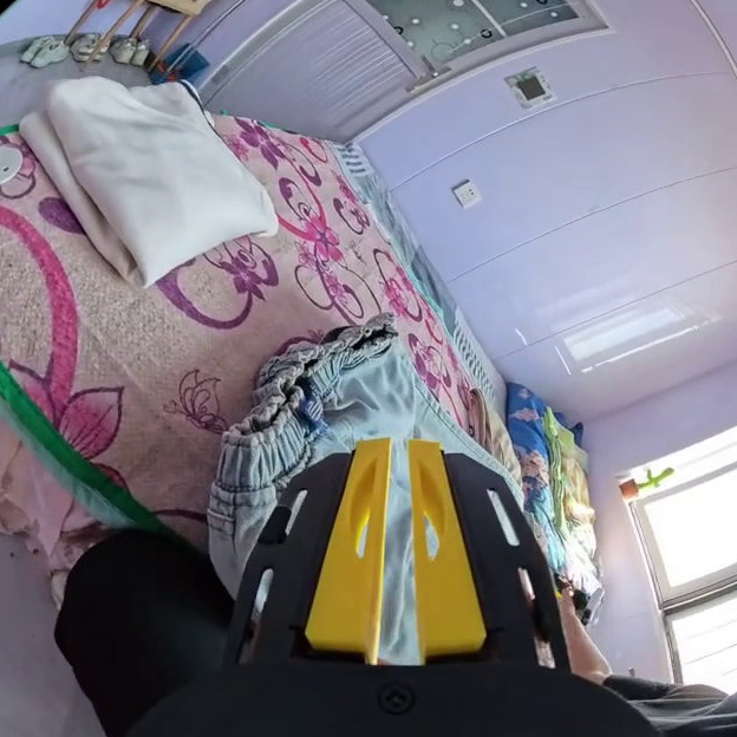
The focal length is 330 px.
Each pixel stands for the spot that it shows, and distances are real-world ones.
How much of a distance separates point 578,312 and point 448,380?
1.367 m

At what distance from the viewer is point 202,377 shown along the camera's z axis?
0.353 m

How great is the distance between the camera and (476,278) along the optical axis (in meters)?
1.973

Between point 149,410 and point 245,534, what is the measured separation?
6.52 inches

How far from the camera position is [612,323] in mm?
1882

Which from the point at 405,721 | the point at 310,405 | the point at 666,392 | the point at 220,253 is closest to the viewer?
the point at 405,721

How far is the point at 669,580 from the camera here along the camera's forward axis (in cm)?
111.5

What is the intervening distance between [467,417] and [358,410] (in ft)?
2.747

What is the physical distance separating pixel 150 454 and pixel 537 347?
229.8cm

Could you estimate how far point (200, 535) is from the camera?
0.289 m

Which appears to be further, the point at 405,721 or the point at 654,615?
the point at 654,615

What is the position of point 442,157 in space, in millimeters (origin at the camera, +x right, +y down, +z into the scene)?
(371, -1195, 1666)

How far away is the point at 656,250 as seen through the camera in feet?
5.123

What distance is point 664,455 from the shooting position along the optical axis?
164.8 centimetres

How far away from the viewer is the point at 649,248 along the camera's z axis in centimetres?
157.3

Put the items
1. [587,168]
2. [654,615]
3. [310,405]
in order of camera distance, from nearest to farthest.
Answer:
[310,405], [654,615], [587,168]

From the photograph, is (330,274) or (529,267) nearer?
(330,274)

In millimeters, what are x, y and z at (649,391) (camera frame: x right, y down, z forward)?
(2192, 69, 2034)

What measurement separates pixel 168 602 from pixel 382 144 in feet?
6.868

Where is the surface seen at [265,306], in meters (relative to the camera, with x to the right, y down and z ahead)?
(-0.158, -0.098, 0.503)

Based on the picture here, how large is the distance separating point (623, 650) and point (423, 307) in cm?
202.7

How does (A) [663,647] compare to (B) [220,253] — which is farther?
(A) [663,647]

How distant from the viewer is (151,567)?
24.1 cm
